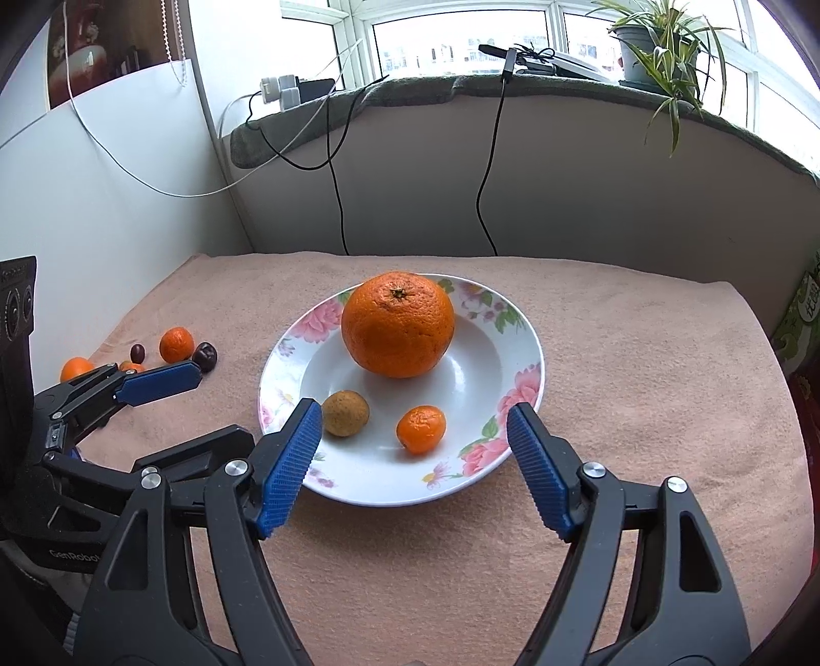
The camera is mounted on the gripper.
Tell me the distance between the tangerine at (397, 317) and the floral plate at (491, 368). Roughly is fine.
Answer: The 3D distance between the tangerine at (397, 317) and the floral plate at (491, 368) comes to 67 millimetres.
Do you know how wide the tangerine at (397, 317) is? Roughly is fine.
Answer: The breadth of the tangerine at (397, 317) is about 69 millimetres.
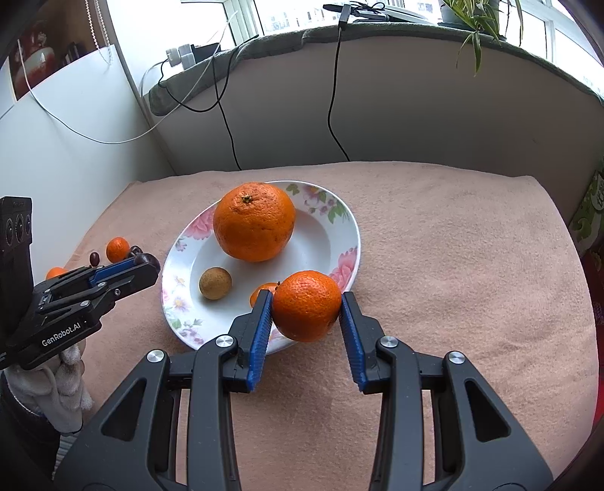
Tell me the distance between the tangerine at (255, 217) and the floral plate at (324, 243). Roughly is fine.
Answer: The 3D distance between the tangerine at (255, 217) and the floral plate at (324, 243) comes to 60 millimetres.
